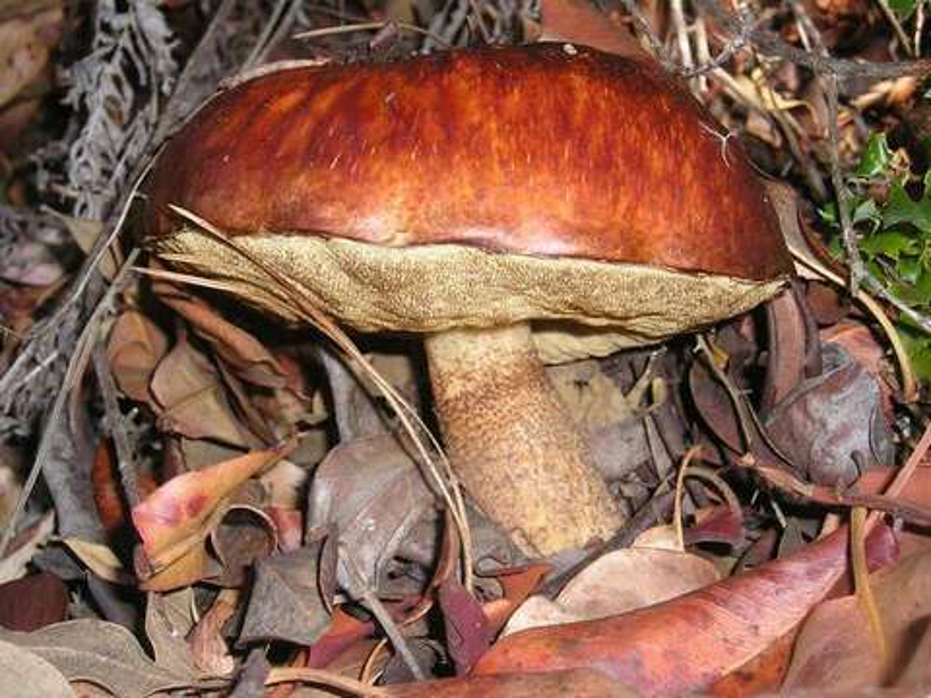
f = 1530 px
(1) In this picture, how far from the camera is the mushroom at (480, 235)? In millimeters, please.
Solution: 245 millimeters
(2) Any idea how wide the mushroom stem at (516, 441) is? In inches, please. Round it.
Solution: 1 inch
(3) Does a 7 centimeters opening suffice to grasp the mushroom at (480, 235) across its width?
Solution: nope
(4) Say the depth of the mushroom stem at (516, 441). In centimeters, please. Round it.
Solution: 31 centimeters
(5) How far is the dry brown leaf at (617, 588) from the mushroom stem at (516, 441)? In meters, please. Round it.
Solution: 0.05 meters
